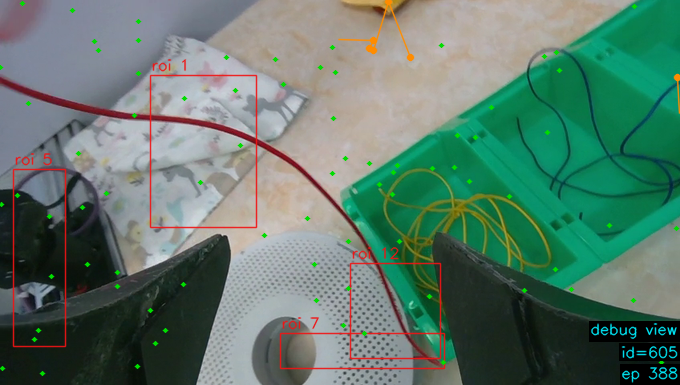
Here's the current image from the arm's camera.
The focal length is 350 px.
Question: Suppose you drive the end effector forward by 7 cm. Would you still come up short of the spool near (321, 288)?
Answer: No.

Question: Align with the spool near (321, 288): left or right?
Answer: Left.

